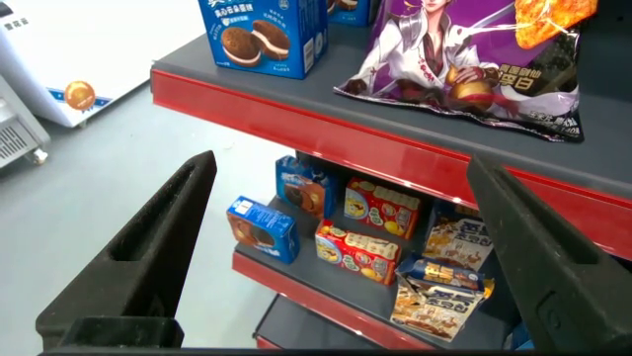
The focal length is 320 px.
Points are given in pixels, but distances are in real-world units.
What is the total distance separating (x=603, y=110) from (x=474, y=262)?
13.53 inches

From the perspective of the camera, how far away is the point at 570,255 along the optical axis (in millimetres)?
87

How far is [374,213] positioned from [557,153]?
0.394 meters

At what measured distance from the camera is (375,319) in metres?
0.552

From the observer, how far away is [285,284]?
60.5cm

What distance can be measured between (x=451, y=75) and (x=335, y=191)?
16.44 inches

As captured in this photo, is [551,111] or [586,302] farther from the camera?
[551,111]

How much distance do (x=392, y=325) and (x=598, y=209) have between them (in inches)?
15.19

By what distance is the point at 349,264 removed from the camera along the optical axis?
1.929 ft

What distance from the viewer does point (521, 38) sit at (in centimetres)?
23.2

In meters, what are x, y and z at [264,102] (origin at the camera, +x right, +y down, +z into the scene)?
(-0.053, -0.083, 0.329)

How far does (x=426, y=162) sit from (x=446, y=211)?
0.280 m

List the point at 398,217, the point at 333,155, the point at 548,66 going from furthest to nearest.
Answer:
the point at 398,217, the point at 333,155, the point at 548,66

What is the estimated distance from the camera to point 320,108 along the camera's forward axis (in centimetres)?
30.6

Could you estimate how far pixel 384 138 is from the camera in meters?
0.284

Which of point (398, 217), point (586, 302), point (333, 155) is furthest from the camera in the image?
point (398, 217)

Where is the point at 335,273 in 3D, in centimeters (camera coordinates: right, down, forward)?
(3.4, 16.3, 59.6)

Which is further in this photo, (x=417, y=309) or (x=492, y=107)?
(x=417, y=309)

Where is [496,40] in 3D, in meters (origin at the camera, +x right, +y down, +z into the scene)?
(0.132, -0.106, 0.238)

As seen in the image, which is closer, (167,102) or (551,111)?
(551,111)

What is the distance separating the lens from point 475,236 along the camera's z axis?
20.85 inches

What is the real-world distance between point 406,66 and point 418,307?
368 mm

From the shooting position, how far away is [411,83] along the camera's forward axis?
10.82 inches
